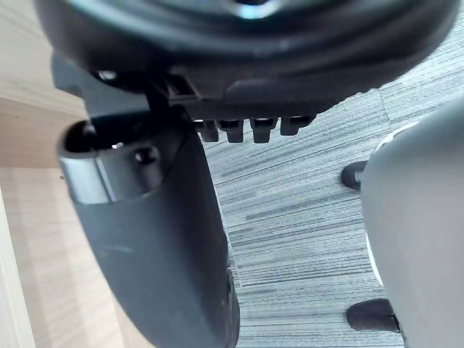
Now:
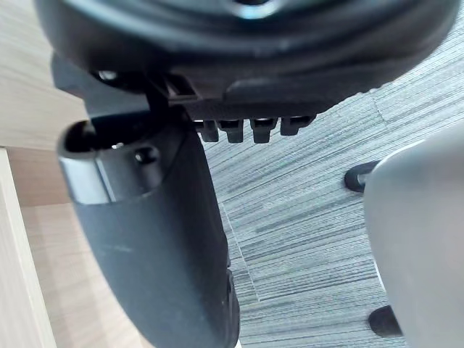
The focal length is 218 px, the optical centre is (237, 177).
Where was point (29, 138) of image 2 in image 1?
[13, 88]
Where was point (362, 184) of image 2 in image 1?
[359, 181]
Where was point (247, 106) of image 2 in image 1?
on the gripper
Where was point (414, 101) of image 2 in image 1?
[421, 103]
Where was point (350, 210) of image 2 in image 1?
[343, 206]
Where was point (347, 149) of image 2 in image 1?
[348, 145]
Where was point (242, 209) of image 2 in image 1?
[234, 194]
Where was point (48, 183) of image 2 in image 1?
[30, 143]
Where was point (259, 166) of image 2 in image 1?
[257, 152]
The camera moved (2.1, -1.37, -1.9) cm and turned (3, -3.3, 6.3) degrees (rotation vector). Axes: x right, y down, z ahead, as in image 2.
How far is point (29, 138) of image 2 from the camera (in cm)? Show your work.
Match in image 1: (13, 88)
Lens distortion: too large to triangulate
Estimated depth ≈ 38.0 cm
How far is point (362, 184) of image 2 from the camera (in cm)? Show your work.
Match in image 1: (359, 181)
Lens distortion: small
With the camera's turn undone = (359, 181) rotated by (-3, 3.3, -6.3) degrees = (376, 178)
Shift in x = 376 - 362 = 14 px
Pixels from centre = 376 - 237 = 139 px
Depth = (focal length * move right - pixels from centre * move ahead) / shift = (218 * 2.1 - 139 * (-1.9)) / 14 = (457.8 - (-264.1)) / 14 = 721.9 / 14 = 51.6 cm
